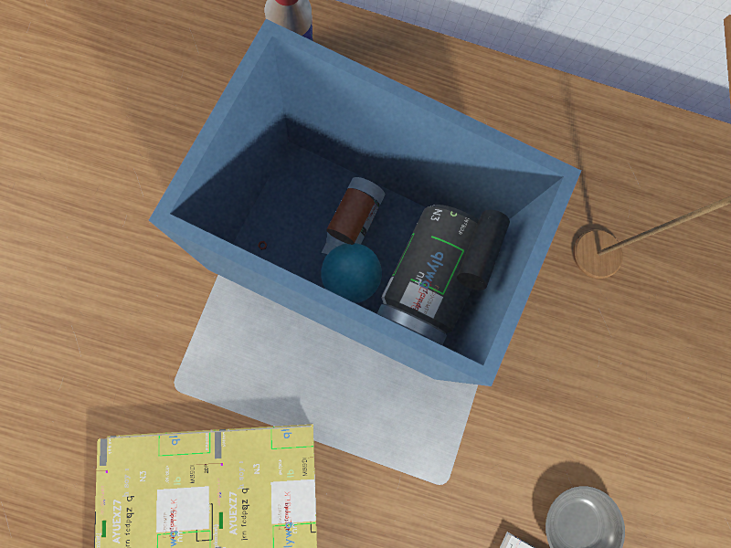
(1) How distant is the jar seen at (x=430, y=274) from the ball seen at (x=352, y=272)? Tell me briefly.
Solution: Around 90 millimetres, point to point.
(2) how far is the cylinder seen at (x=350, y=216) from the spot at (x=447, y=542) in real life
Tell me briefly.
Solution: Looks like 385 millimetres.
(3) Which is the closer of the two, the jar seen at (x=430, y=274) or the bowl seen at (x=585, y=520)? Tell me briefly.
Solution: The jar sits closer.
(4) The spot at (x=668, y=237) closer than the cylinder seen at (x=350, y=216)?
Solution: No.
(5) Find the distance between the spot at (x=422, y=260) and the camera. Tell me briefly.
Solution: Around 512 millimetres.
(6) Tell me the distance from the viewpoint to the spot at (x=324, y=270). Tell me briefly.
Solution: Roughly 570 millimetres from the viewpoint.
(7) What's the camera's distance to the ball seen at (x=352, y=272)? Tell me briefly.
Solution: Maybe 554 millimetres.
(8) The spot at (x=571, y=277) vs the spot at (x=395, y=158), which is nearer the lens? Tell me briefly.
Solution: The spot at (x=395, y=158) is closer to the camera.
